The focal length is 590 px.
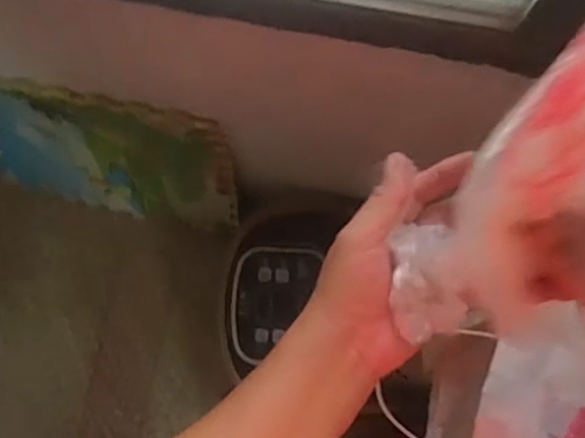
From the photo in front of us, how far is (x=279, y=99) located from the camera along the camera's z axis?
830 millimetres

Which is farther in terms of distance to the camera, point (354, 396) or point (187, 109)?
point (187, 109)

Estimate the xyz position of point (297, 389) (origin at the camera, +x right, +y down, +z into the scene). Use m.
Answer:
(0.002, 0.097, 0.327)

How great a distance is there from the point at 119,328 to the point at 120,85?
63.7 cm

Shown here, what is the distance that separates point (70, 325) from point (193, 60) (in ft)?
2.397

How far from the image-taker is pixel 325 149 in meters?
0.856

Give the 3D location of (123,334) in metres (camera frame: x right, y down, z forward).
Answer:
(-0.368, 0.252, 1.234)

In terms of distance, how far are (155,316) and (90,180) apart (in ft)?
1.036

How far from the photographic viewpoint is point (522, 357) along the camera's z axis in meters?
0.452

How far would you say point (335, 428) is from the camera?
342 millimetres

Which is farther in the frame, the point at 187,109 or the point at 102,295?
the point at 102,295

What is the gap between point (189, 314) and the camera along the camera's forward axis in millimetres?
1224

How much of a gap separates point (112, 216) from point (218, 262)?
26.8 centimetres

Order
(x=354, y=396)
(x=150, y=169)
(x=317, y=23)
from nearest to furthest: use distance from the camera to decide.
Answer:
(x=354, y=396), (x=317, y=23), (x=150, y=169)

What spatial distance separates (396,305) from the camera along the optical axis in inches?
13.61

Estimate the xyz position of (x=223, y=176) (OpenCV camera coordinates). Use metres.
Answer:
(-0.119, -0.071, 0.996)

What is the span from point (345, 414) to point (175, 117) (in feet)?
1.737

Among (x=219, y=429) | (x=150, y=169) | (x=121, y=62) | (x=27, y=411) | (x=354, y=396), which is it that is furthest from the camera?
(x=27, y=411)

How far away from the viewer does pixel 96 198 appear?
1.250m

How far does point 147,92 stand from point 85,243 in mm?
593

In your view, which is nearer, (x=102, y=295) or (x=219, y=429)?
(x=219, y=429)

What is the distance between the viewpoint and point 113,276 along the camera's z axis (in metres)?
1.259

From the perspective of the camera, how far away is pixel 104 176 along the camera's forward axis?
1126 millimetres
